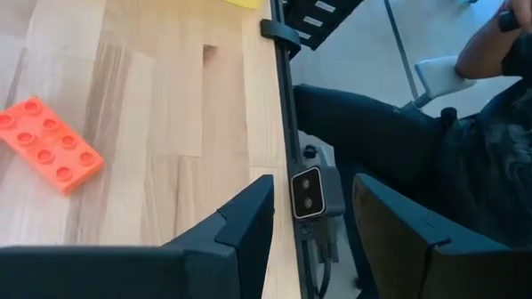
Depth-wise, along the approach, the small orange studded plastic brick seen at (36, 133) lies in front of the fingers by 8.3cm.
To center on the small orange studded plastic brick seen at (36, 133), the arm must translate left.
